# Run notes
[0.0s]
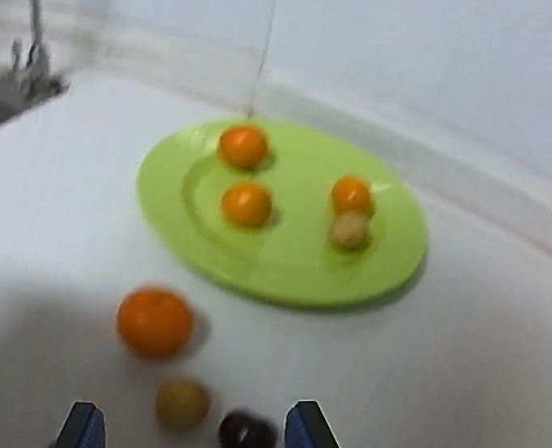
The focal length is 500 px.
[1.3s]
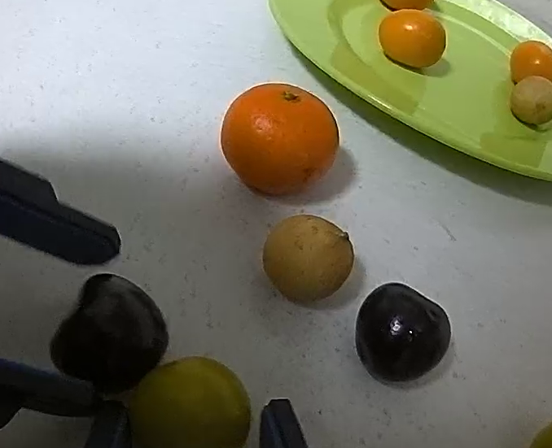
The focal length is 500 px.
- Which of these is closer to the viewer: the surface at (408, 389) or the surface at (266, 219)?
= surface at (408, 389)
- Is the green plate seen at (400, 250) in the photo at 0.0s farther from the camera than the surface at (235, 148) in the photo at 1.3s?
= Yes
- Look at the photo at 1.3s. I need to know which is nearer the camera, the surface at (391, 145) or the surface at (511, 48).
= surface at (391, 145)
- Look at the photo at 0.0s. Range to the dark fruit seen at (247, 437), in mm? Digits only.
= 211
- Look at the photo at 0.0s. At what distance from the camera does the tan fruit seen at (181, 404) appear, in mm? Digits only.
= 218
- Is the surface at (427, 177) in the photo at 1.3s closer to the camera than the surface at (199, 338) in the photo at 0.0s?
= Yes
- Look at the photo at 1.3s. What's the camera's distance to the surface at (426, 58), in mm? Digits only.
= 240
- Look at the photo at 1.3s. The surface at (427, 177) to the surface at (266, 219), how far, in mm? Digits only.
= 76
